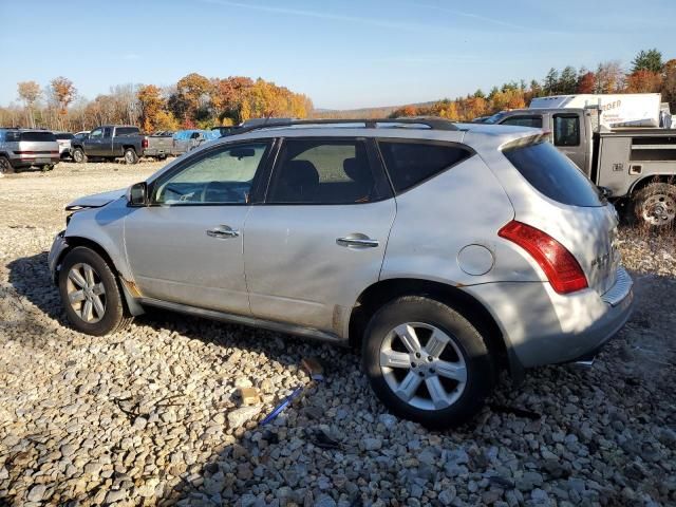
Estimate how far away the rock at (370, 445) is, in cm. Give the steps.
Opposite edges: (361, 444), (382, 444)
True size ≈ 11.9 cm
Size in pixels = 382 − 361 = 21 px
Focal length ≈ 550 px
Distance from the camera = focal length × true size / size in pixels = 550 × 11.9 / 21 = 311.7 cm
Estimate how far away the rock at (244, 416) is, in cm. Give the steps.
Opposite edges: (227, 422), (261, 407)
True size ≈ 24.1 cm
Size in pixels = √((261 − 227)² + (422 − 407)²) = 37 px
Distance from the camera = focal length × true size / size in pixels = 550 × 24.1 / 37 = 358.2 cm
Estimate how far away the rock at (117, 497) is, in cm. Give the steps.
Opposite edges: (104, 500), (125, 500)
True size ≈ 11.0 cm
Size in pixels = 125 − 104 = 21 px
Distance from the camera = focal length × true size / size in pixels = 550 × 11.0 / 21 = 288.1 cm
